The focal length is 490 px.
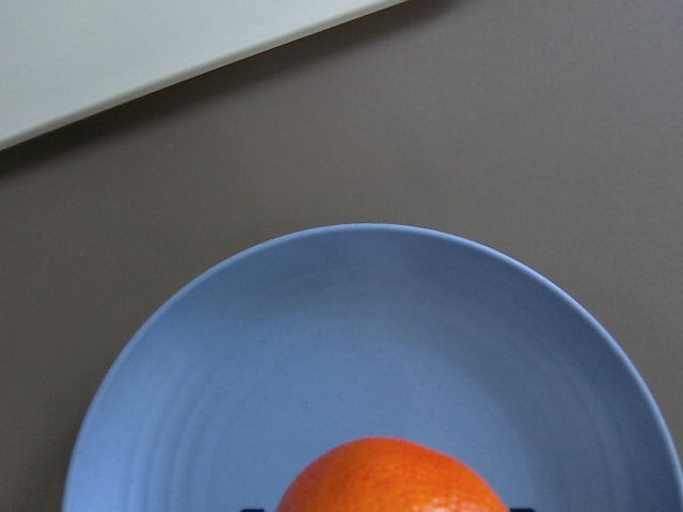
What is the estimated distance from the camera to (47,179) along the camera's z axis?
0.753 ft

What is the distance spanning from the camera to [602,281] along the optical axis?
216 millimetres

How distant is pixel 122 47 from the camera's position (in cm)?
23.2

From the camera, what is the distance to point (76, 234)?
227mm

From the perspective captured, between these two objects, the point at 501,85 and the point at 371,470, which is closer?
the point at 371,470

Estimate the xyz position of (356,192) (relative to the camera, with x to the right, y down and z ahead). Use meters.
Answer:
(0.006, -0.028, 0.224)

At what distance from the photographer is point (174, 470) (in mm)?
210

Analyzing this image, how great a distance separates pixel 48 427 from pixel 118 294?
0.066 meters

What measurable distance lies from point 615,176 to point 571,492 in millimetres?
137

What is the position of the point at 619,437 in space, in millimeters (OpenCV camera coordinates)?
(111, 74, 198)

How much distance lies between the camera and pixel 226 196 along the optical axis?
0.226 meters

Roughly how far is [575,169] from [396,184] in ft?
0.263

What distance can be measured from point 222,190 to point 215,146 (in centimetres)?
2.1

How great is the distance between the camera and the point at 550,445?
0.680 feet

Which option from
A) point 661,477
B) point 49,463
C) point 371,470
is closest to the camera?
point 371,470

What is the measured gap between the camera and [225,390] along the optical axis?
0.215 meters

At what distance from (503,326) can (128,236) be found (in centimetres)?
17.2

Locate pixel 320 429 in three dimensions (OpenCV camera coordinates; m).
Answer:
(-0.010, 0.076, 0.215)

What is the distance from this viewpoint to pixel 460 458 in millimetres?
210

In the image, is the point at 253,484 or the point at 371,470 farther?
the point at 253,484

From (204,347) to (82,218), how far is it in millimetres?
86

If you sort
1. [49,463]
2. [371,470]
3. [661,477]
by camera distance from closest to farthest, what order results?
[371,470], [661,477], [49,463]
